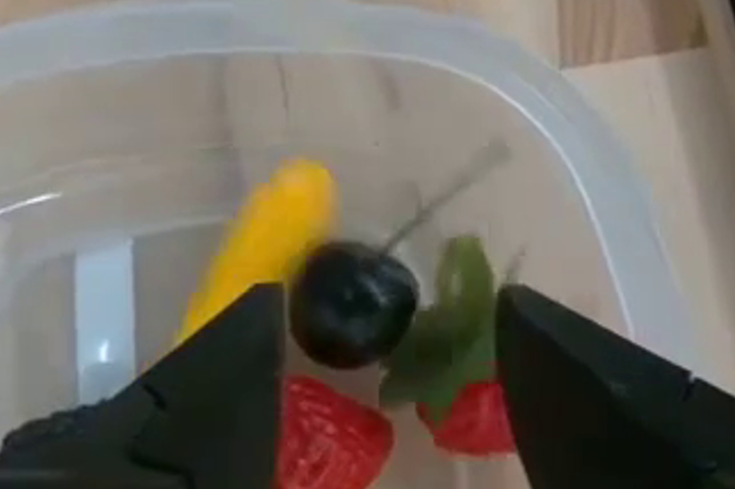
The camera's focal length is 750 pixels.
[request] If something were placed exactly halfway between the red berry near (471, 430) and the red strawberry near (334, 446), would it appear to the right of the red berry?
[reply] No
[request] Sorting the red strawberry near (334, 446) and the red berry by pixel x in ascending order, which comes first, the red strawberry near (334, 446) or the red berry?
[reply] The red strawberry
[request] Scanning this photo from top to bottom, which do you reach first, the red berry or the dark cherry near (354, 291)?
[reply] The dark cherry
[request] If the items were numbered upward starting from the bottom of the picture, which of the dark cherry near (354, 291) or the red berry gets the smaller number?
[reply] The red berry
